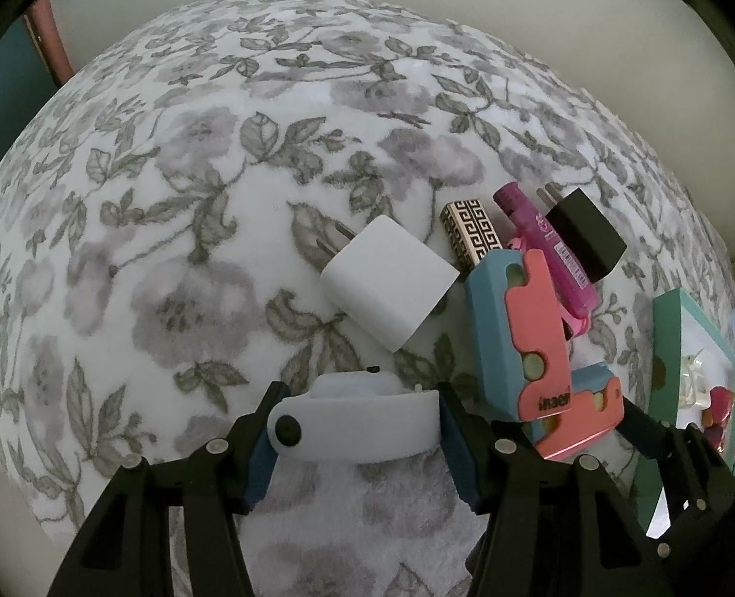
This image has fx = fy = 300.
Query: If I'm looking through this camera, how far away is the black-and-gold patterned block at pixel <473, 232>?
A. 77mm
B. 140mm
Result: B
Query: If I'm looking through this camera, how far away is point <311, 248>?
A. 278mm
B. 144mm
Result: B
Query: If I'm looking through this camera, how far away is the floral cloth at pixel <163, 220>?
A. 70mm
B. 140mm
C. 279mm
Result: B
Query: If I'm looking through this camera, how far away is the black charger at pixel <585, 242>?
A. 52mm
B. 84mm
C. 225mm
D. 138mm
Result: D
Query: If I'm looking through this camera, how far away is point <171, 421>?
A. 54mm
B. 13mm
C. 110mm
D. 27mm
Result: C
